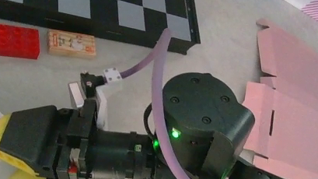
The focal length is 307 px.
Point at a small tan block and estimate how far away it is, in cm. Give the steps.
Location: (71, 43)
Edge pixels: (48, 41), (95, 47)
Apparent size = sqrt((95 - 48)^2 + (47 - 41)^2) = 47 px
Actual size ≈ 6.0 cm
Distance = focal length * actual size / apparent size = 307 * 6.0 / 47 = 39.2 cm
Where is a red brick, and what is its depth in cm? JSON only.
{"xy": [8, 40], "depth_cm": 34.8}
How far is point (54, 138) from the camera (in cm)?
25.3
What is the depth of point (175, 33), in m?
0.46
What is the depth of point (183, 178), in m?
0.21
